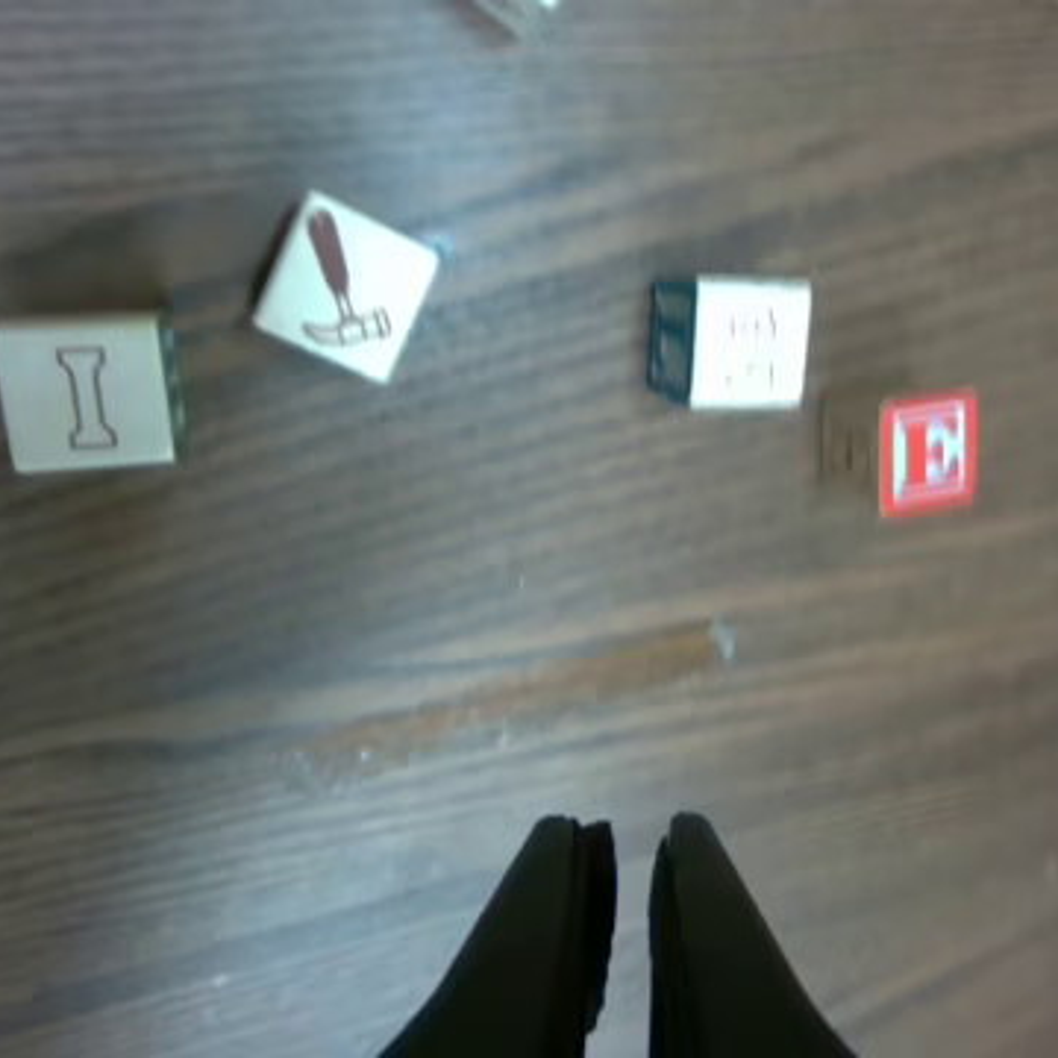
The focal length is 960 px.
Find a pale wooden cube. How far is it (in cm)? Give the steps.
Pixel: (83, 365)
Endpoints: (81, 317), (94, 470)
Span in pixels = sqrt((94 - 81)^2 + (470 - 317)^2) = 154 px
Actual span: about 3.0 cm
Distance = focal length * actual span / span in pixels = 960 * 3.0 / 154 = 18.7 cm
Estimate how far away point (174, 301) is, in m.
0.22
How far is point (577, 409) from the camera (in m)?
0.25
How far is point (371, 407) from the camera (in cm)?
23.5
